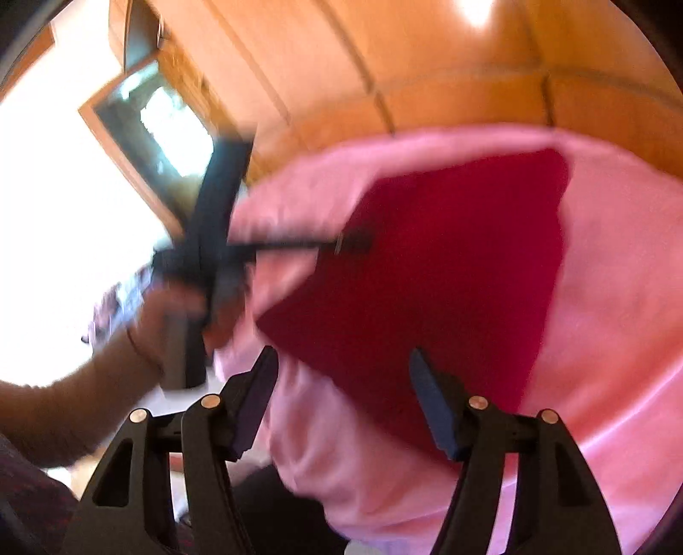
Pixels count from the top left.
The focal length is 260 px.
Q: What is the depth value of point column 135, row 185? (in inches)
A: 59.6 inches from the camera.
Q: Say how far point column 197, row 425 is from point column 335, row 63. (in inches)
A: roughly 28.6 inches
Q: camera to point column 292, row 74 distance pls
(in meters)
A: Point column 292, row 74 sits about 0.585 meters away.
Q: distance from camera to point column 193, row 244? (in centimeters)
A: 19.3 centimeters.
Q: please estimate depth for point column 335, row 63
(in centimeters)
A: It's roughly 48.7 centimeters from the lens.
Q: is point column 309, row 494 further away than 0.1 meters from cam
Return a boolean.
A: true
